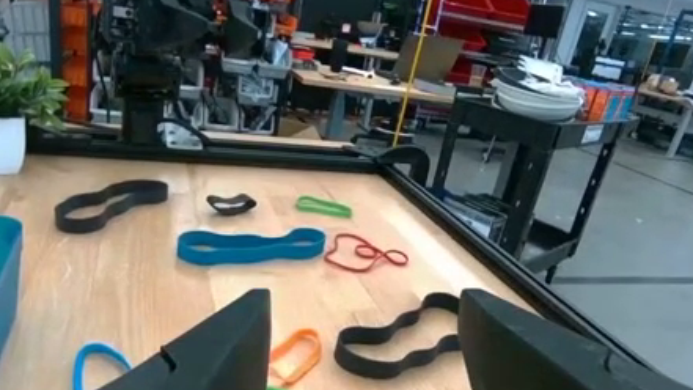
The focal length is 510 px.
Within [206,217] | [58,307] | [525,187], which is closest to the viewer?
[58,307]

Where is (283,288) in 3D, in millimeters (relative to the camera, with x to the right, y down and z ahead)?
(-55, 81, 438)

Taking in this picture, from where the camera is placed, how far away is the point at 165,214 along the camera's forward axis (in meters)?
0.533

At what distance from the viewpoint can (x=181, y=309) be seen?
1.248 ft

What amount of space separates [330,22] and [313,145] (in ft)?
11.632

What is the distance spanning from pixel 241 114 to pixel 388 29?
2.590m

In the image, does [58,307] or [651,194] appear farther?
[651,194]

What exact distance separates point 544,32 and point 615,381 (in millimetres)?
4883

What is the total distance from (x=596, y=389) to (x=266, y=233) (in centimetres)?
48.6

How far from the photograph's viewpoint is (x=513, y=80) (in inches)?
76.33

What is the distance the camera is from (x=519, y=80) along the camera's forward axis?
6.349 feet

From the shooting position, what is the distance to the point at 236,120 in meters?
2.294

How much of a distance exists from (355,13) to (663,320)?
330.0 centimetres

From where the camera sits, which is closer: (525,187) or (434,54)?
(525,187)

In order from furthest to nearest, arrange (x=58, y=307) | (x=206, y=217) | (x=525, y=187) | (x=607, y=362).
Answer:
(x=525, y=187) > (x=206, y=217) > (x=58, y=307) > (x=607, y=362)

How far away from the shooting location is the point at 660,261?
2.935 meters

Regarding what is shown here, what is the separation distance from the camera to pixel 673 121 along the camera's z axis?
5.125 meters

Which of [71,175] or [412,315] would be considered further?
[71,175]

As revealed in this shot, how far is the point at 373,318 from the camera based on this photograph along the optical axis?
418 millimetres

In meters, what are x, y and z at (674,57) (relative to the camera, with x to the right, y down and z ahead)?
(3.129, -1.308, 5.136)

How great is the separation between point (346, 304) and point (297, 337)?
0.070 meters

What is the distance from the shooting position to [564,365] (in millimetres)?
71

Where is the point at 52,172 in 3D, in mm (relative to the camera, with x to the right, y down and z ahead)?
(-351, -27, 588)
